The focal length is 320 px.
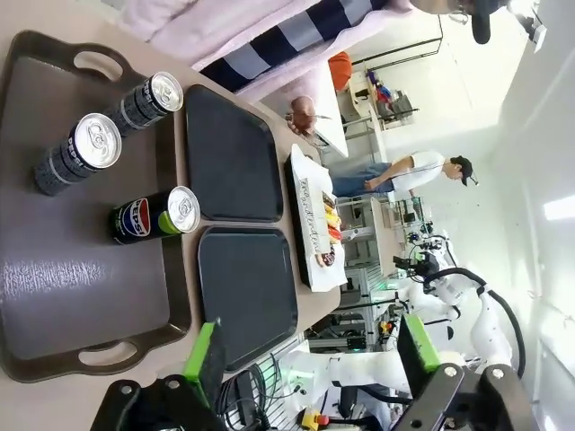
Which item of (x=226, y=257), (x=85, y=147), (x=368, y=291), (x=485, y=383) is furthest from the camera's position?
(x=368, y=291)

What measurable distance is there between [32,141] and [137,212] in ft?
0.507

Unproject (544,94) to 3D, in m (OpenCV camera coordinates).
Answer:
(2.567, -1.408, 2.391)

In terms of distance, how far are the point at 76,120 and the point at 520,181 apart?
442.8 cm

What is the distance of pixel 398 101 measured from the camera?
4.246 meters

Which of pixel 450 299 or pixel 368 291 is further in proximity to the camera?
pixel 368 291

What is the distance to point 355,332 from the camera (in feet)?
8.619

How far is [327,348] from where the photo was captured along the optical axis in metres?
2.729

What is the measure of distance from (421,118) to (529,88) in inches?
66.60

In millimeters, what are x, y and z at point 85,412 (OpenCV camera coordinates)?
(-242, 209, 280)

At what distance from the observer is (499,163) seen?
4002mm

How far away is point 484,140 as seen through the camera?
3.904 m

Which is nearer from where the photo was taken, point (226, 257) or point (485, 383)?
point (485, 383)

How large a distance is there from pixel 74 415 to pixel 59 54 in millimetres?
434

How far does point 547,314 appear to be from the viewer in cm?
293.2

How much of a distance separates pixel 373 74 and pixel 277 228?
4342mm

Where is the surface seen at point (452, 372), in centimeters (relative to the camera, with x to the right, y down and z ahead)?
(4.9, 4.3, 8.6)

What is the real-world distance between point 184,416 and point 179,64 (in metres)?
0.605

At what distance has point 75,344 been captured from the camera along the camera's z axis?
292mm

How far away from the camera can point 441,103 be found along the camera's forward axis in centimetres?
398.5

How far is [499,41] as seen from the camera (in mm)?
2902

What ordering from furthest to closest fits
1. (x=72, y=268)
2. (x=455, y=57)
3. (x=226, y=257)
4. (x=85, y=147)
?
(x=455, y=57)
(x=226, y=257)
(x=72, y=268)
(x=85, y=147)
